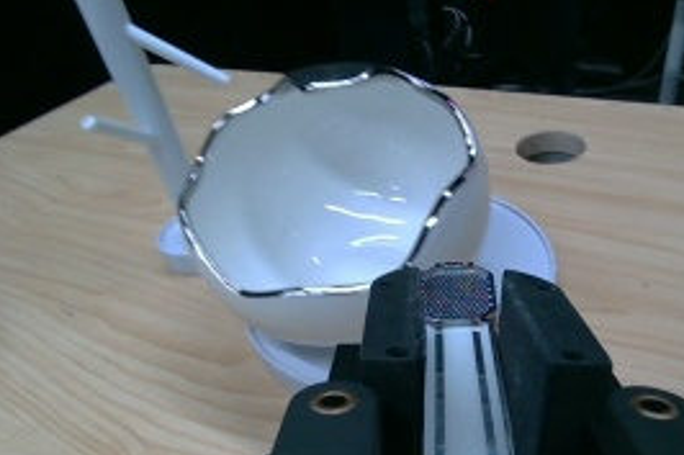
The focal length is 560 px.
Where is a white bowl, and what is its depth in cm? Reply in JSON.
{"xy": [335, 194], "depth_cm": 30.7}
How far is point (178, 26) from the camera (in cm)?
119.1
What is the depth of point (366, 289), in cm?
21.0
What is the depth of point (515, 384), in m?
0.09
